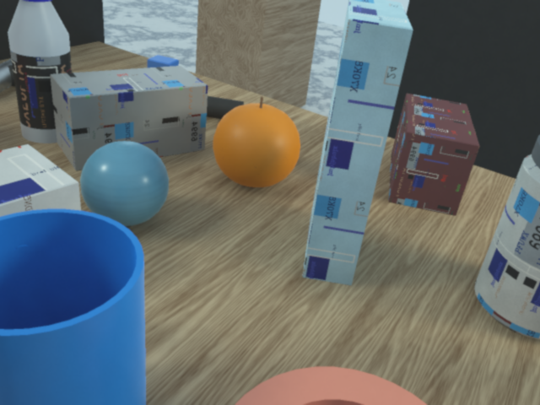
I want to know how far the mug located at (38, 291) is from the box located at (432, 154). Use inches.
About 13.7 inches
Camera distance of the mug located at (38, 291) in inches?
About 10.7 inches
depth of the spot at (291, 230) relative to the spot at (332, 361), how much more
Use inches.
About 4.8 inches
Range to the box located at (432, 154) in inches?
About 18.8 inches
